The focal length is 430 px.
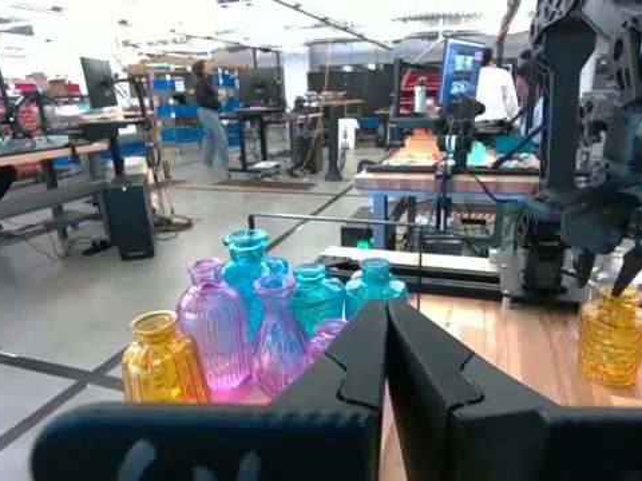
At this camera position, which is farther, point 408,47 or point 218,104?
point 218,104

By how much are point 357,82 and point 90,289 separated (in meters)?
3.88

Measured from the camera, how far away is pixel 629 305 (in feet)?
1.45

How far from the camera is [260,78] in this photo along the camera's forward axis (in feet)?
18.33

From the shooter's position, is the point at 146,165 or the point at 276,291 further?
the point at 146,165

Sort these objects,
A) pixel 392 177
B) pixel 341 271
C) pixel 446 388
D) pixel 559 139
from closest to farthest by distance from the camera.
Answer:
pixel 446 388 < pixel 559 139 < pixel 341 271 < pixel 392 177

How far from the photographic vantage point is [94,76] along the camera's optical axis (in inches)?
173.84

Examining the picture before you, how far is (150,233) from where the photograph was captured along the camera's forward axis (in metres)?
3.54

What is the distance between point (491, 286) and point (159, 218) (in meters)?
3.96

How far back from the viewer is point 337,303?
17.25 inches

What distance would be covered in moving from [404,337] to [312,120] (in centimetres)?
592.3

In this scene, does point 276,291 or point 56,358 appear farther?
point 56,358

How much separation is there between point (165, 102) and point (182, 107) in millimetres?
225

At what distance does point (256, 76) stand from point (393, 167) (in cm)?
428.7

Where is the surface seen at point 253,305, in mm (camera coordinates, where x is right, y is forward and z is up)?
(-65, 429, -64)

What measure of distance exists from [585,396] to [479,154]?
1.54 m

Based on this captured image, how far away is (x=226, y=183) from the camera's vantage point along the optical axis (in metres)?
5.80

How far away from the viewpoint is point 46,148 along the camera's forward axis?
3301mm

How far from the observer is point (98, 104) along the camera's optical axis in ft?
14.51

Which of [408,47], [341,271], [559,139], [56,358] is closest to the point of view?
[559,139]

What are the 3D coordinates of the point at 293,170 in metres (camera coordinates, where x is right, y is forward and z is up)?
(-0.360, 5.958, 0.955)

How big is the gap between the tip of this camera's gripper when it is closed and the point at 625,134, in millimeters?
393

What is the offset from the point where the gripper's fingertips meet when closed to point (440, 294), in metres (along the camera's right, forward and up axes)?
(0.178, 0.584, -0.068)

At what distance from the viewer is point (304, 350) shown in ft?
1.28

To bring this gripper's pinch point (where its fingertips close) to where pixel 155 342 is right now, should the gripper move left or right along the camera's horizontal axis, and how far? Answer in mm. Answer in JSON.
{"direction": "left", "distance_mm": 139}

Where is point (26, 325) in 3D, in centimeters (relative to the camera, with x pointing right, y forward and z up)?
(-167.3, 255.5, -48.4)

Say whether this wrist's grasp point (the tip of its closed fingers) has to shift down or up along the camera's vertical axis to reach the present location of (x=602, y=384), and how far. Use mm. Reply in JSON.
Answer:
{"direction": "down", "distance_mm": 140}
